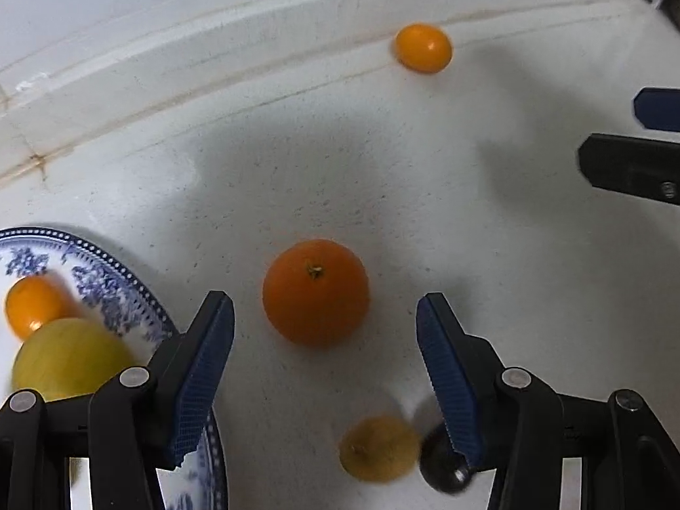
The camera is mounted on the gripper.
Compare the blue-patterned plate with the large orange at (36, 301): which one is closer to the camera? large orange
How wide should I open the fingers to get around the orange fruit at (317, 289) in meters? 0.04
